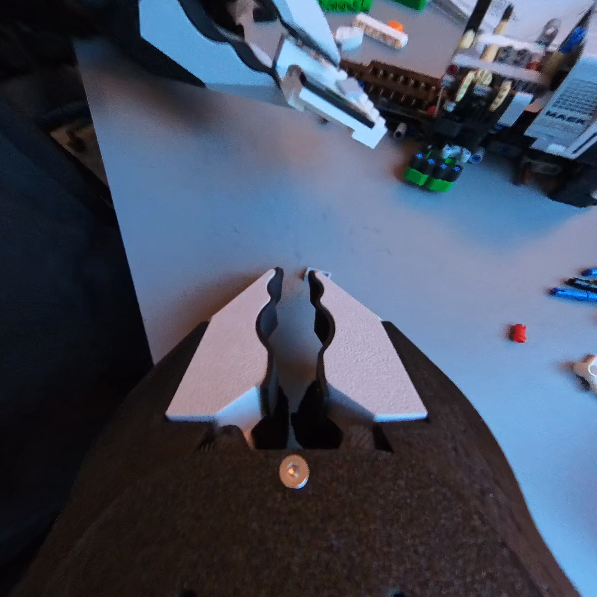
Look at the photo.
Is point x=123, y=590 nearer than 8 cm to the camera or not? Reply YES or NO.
YES
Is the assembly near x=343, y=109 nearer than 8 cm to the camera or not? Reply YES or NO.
NO
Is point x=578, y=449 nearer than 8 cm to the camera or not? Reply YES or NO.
NO
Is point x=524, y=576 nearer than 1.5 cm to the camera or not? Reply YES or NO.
NO
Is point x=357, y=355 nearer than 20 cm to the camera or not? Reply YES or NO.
YES
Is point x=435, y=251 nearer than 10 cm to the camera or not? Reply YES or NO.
NO
